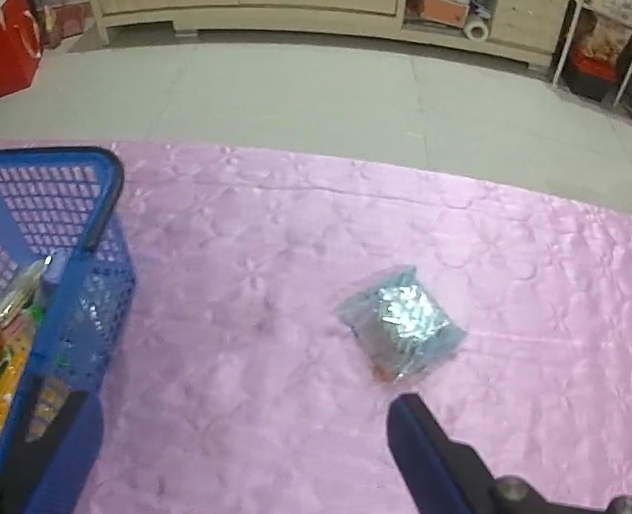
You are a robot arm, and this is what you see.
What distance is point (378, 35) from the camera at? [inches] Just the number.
55.8
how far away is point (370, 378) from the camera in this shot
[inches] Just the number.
13.1
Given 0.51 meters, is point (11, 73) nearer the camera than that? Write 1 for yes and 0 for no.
0
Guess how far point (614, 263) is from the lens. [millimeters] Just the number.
407
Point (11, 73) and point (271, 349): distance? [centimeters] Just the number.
159.3
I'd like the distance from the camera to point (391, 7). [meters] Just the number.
1.323
